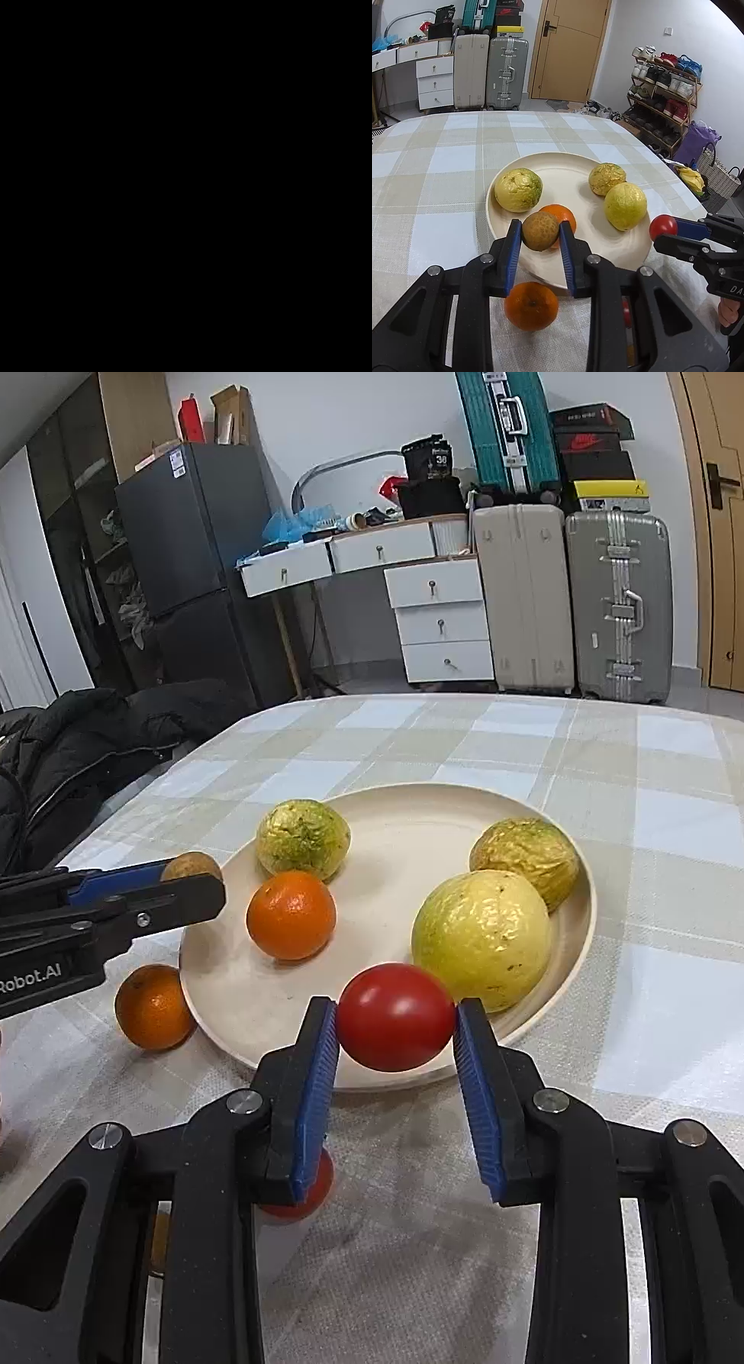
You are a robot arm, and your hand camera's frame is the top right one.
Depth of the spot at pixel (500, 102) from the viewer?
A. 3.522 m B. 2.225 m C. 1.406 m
C
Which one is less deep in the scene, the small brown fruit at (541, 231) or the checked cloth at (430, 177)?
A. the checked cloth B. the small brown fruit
B
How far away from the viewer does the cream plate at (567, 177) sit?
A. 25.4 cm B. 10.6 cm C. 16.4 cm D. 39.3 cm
A
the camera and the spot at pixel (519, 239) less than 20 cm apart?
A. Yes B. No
A
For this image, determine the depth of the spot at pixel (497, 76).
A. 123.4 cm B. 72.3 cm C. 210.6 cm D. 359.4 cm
A
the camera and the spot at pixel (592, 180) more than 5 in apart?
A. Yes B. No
A
